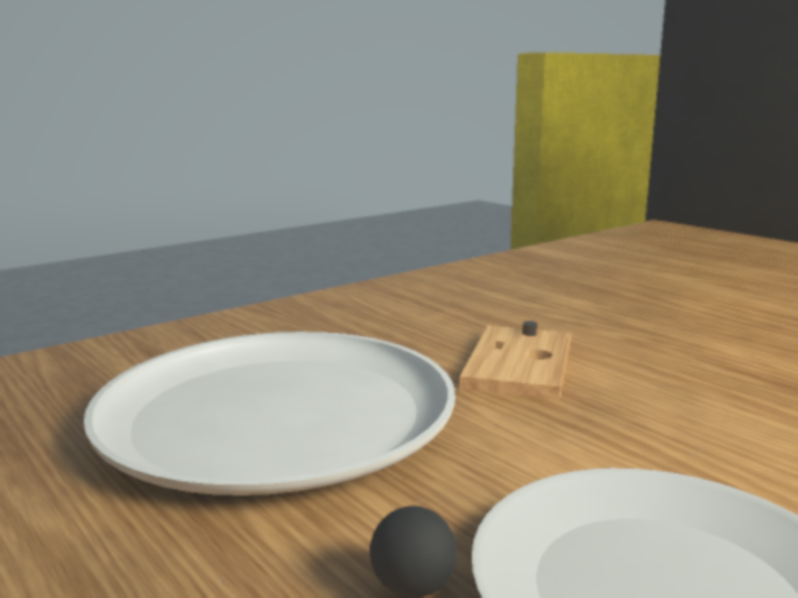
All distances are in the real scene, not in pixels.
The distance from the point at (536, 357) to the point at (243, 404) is 0.193m.
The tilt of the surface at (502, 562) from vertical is 66 degrees.
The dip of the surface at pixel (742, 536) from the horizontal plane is 22 degrees.
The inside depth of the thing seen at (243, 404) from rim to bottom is 0.013m.
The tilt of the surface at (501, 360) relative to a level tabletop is 0 degrees.
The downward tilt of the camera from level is 17 degrees.
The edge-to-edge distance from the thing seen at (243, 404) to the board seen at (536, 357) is 0.015m.
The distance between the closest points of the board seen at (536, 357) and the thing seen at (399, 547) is 0.167m.
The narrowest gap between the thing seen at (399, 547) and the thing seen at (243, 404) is 0.047m.
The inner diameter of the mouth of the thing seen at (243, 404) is 0.188m.
